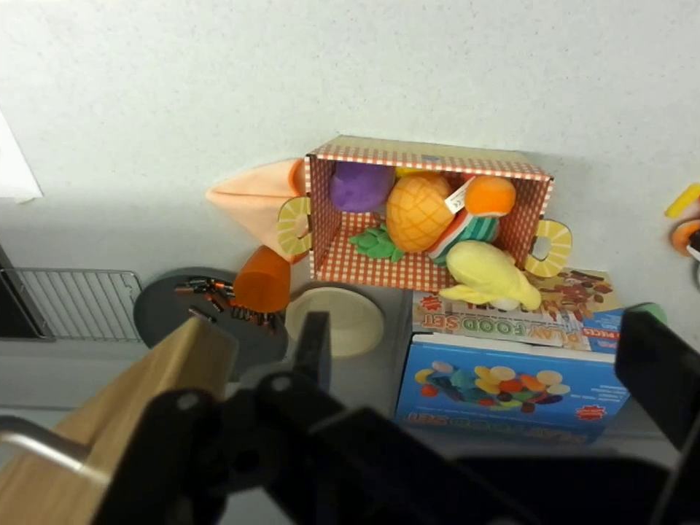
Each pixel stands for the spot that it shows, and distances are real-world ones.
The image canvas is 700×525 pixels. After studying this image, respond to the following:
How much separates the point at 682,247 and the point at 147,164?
73.2 centimetres

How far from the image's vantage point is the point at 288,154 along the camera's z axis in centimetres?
70.1

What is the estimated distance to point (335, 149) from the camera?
621mm

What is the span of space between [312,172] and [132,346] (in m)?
0.60

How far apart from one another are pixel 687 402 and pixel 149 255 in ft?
2.71

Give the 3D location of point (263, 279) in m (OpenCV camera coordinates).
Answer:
(-0.122, 0.024, 0.761)

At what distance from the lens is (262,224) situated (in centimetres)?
76.0

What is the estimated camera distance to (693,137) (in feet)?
2.04

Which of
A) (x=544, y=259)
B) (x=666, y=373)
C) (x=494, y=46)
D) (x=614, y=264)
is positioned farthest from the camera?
(x=614, y=264)

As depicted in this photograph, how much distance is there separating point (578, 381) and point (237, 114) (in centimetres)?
54.2

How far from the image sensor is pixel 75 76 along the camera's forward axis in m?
0.67

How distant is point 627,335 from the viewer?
0.15m

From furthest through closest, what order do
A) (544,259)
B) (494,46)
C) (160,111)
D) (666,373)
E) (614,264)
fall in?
(614,264)
(160,111)
(544,259)
(494,46)
(666,373)

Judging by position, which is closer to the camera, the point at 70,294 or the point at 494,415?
the point at 494,415

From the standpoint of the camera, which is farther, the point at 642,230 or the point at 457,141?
the point at 642,230

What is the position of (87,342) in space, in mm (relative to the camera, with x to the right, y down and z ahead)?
(-486, 148, 1009)

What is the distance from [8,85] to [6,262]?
0.33 m

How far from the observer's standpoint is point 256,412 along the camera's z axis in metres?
0.11

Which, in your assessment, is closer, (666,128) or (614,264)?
(666,128)

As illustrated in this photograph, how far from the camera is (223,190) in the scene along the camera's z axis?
0.74 m

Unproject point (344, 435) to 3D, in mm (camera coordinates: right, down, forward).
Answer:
(-1, 30, 91)

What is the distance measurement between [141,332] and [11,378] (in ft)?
1.07

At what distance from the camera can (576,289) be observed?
734mm
